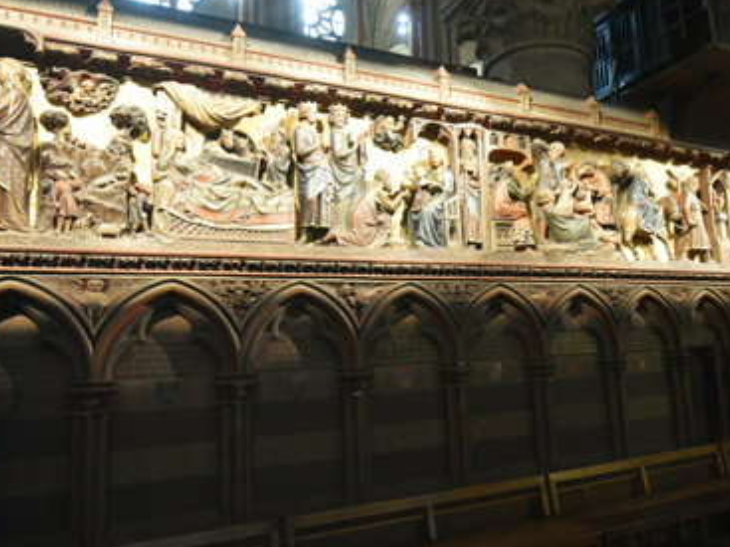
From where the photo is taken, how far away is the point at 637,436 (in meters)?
7.09

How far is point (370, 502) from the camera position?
578cm

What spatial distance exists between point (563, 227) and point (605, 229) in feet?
2.16

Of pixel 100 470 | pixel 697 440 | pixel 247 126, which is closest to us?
pixel 100 470

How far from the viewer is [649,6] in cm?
923

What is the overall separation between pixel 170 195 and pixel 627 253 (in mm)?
5030

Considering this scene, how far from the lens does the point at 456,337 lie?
6.19 meters

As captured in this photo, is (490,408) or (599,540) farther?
(490,408)

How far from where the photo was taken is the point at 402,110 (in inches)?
252

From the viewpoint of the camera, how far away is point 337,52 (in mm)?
6326

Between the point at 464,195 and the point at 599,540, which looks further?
the point at 464,195

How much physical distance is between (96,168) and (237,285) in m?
1.37

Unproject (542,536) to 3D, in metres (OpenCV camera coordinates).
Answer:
(1.48, 2.18, 5.14)

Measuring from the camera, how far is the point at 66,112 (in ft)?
17.8

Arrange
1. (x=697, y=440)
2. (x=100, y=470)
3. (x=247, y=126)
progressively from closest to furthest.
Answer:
1. (x=100, y=470)
2. (x=247, y=126)
3. (x=697, y=440)

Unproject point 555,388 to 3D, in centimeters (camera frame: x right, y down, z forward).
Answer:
(210, 126, 674)

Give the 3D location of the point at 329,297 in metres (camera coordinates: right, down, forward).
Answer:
(-0.27, 0.21, 5.79)

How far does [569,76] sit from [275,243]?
4.90 metres

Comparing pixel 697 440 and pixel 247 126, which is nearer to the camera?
pixel 247 126

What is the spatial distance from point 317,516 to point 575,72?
252 inches

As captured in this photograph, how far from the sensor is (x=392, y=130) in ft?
20.9

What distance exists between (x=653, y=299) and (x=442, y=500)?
146 inches

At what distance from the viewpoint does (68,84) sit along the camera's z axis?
215 inches
